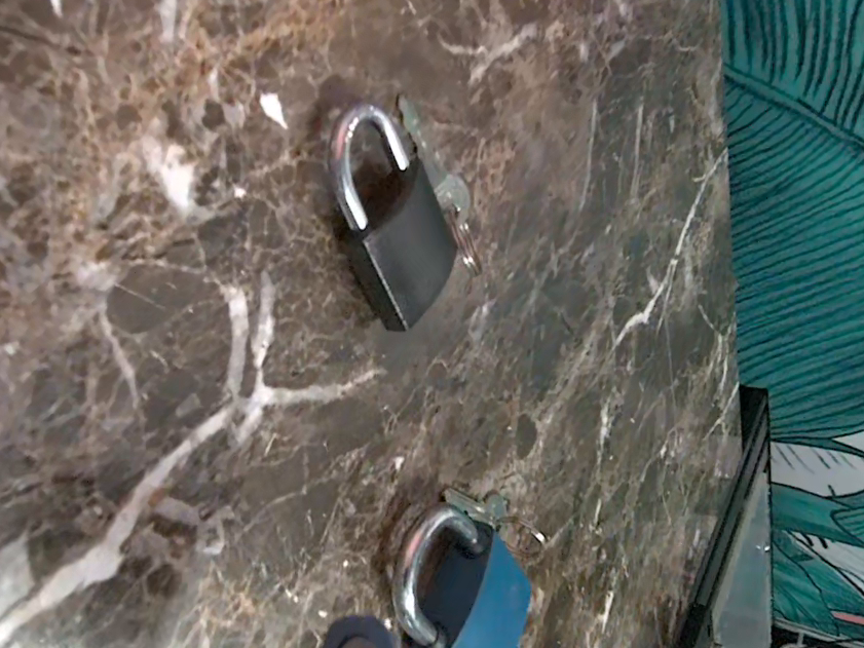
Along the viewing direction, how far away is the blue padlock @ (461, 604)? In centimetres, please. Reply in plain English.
The range from the camera to the blue padlock @ (461, 604) is 20.9 centimetres.
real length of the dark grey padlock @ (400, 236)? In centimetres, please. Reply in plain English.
Lengthwise, the dark grey padlock @ (400, 236) comes in at around 5.0 centimetres.
